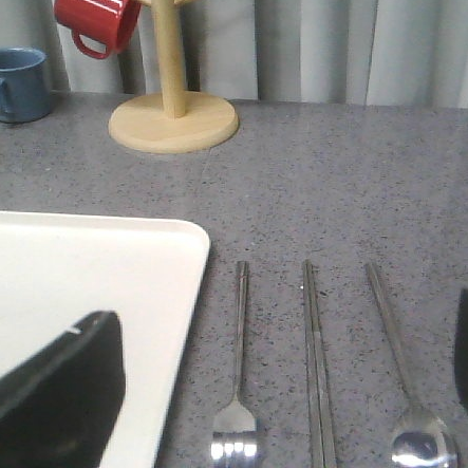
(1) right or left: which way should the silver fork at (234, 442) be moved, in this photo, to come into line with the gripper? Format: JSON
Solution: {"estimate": "right"}
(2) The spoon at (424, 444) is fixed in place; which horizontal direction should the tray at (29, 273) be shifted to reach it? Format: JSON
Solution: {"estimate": "right"}
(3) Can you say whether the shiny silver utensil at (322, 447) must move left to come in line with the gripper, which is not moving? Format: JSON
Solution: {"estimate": true}
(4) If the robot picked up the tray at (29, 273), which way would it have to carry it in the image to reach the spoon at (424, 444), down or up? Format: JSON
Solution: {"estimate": "down"}
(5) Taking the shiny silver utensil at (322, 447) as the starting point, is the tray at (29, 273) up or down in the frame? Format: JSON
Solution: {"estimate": "up"}
